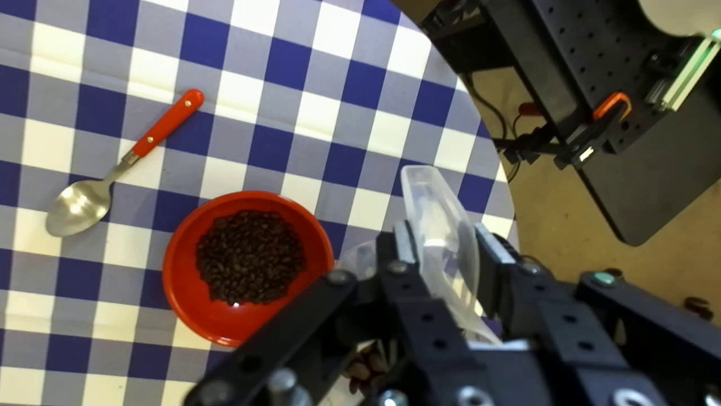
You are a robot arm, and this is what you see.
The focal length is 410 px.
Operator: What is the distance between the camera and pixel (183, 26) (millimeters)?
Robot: Close to 402 millimeters.
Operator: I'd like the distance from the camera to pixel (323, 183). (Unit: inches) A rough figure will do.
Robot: 18 inches, roughly.
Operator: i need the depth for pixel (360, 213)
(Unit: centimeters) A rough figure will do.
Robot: 48 centimeters, roughly.
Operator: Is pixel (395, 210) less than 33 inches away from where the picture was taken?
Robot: Yes.
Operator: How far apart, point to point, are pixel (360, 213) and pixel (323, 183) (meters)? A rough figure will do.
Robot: Just about 0.06 meters.
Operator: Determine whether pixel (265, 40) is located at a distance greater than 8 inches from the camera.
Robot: Yes.
